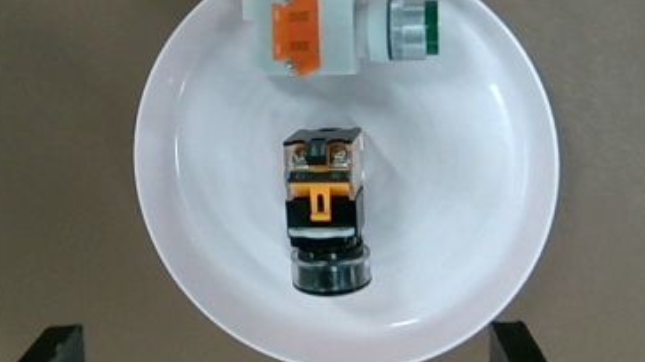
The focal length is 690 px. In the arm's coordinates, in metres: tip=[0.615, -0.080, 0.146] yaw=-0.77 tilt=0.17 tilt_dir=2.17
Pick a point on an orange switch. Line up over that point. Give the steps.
Orange switch: pixel (326, 210)
Spot straight below the gripper: (351, 207)
Gap right in the image ~ -0.010 m
Gap up in the image ~ -0.001 m
Image right, in the arm's axes = (cos(yaw), sin(yaw)) = (cos(-0.77), sin(-0.77)) = (0.718, -0.696)
Image up, in the arm's axes = (-sin(yaw), cos(yaw)) = (0.696, 0.718)
Move = gap right * image right + gap up * image up = -0.010 * (0.718, -0.696) + (-0.001) * (0.696, 0.718) = (-0.008, 0.006) m
New position = tip + move = (0.615, -0.080) + (-0.008, 0.006) = (0.607, -0.074) m
Length of the move = sqrt((-0.008)**2 + 0.006**2) = 0.010 m
Lined up to begin with (within 0.02 m)? 0.010 < 0.02, so yes
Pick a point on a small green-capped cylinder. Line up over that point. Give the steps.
Small green-capped cylinder: pixel (411, 31)
Spot straight below the gripper: (351, 207)
Gap right in the image ~ 0.024 m
Gap up in the image ~ 0.071 m
Image right, in the arm's axes = (cos(yaw), sin(yaw)) = (cos(-0.77), sin(-0.77)) = (0.718, -0.696)
Image up, in the arm's axes = (-sin(yaw), cos(yaw)) = (0.696, 0.718)
Move = gap right * image right + gap up * image up = 0.024 * (0.718, -0.696) + 0.071 * (0.696, 0.718) = (0.067, 0.034) m
New position = tip + move = (0.615, -0.080) + (0.067, 0.034) = (0.682, -0.046) m
Length of the move = sqrt(0.067**2 + 0.034**2) = 0.075 m
Lined up to begin with (within 0.02 m)? 0.075 >= 0.02, so no
